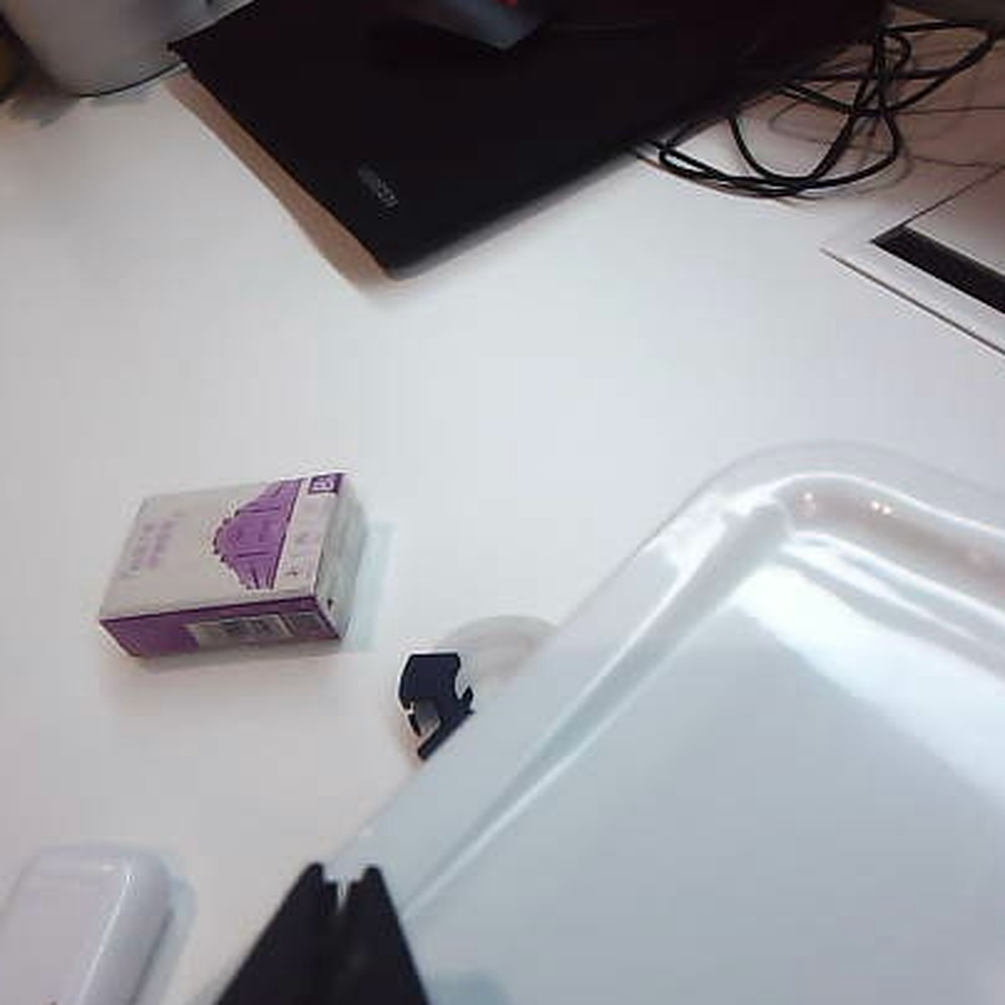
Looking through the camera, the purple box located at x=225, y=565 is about 352 mm away.
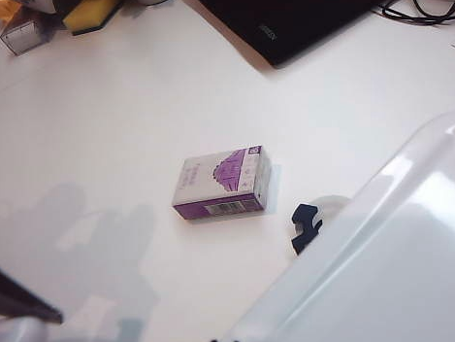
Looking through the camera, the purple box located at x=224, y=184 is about 351 mm away.
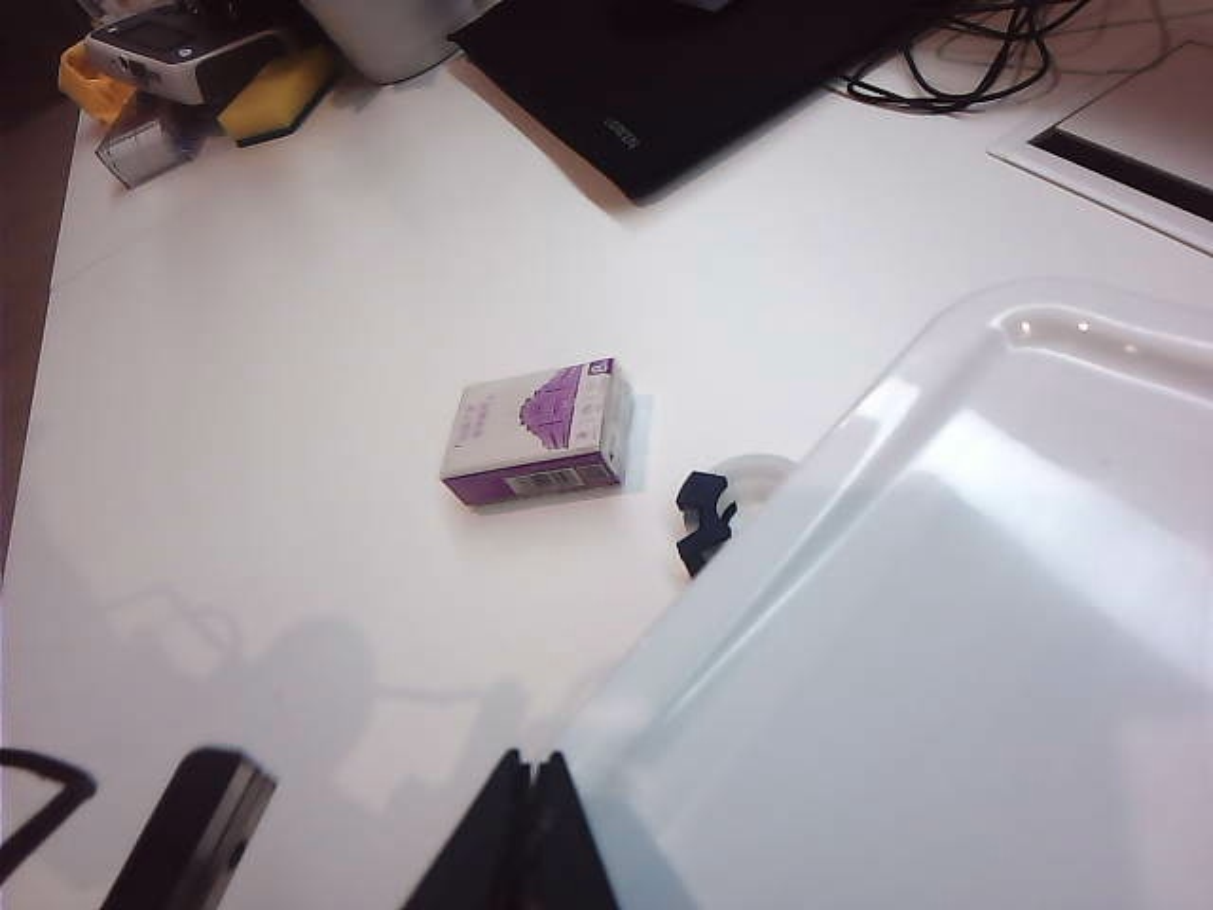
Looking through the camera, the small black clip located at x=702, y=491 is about 314 mm away.
